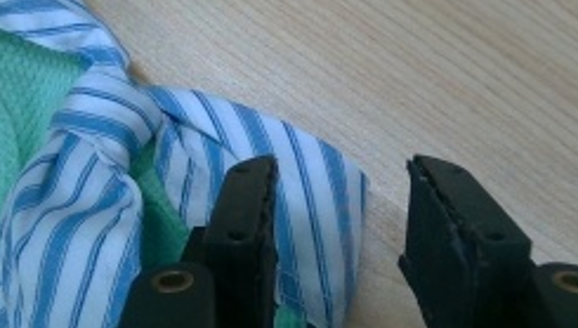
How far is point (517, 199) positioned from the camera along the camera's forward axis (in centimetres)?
12.9

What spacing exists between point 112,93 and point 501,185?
0.100 metres

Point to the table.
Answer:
[567, 24]

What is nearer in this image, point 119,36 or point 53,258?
point 53,258

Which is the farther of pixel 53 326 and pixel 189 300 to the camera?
pixel 53 326

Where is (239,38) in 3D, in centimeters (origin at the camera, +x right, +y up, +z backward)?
(-1.4, 3.6, -14.9)

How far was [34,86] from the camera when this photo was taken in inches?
5.51

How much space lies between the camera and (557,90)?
135mm

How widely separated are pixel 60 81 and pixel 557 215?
5.30 inches

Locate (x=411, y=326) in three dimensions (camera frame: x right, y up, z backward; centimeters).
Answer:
(3.0, -4.0, -12.5)

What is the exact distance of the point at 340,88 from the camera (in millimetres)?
142

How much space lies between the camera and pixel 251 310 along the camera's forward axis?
0.239 ft

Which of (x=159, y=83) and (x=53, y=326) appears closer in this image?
(x=53, y=326)

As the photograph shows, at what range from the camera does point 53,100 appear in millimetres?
138

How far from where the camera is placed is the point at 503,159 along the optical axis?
0.434ft

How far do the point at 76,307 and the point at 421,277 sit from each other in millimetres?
61

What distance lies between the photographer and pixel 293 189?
0.337 feet

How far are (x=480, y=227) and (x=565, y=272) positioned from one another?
0.49 inches
